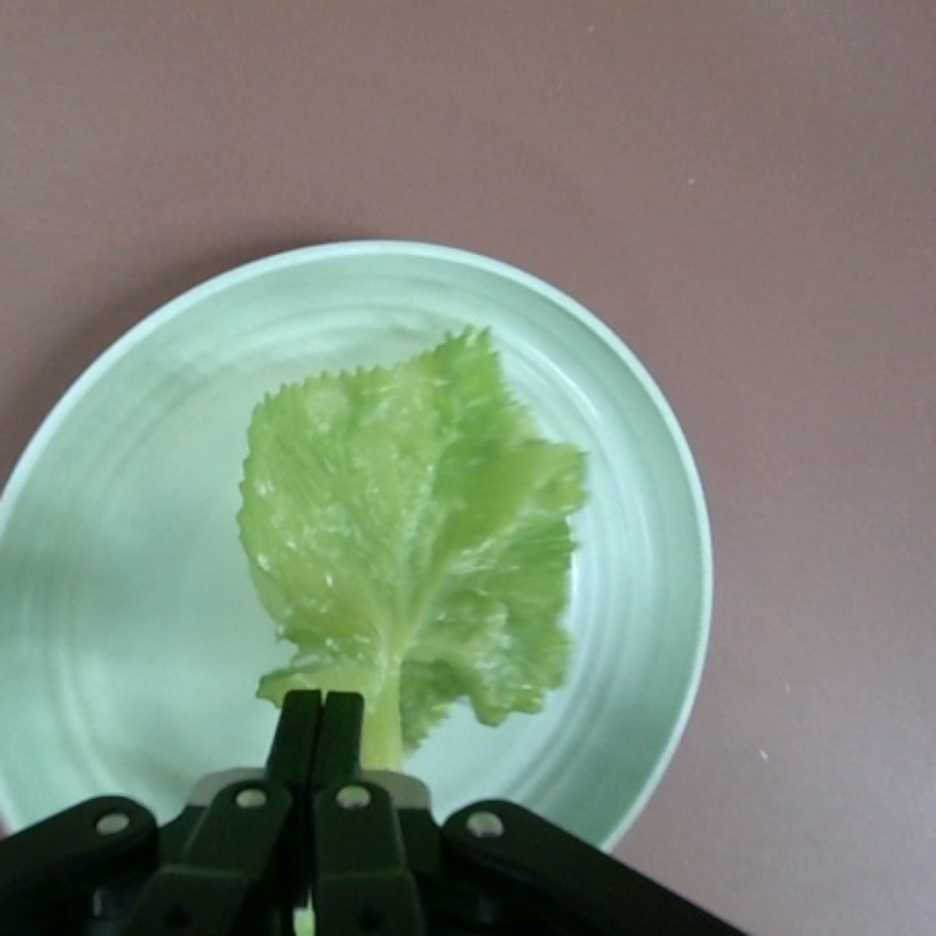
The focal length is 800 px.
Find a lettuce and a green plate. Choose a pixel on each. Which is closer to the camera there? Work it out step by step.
Lettuce: pixel (409, 499), depth ≈ 16.8 cm
Green plate: pixel (122, 635), depth ≈ 19.8 cm
Depths: 16.8 < 19.8
Closer to the camera: lettuce
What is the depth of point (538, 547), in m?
0.174
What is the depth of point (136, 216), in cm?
19.6
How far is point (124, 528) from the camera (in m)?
0.196
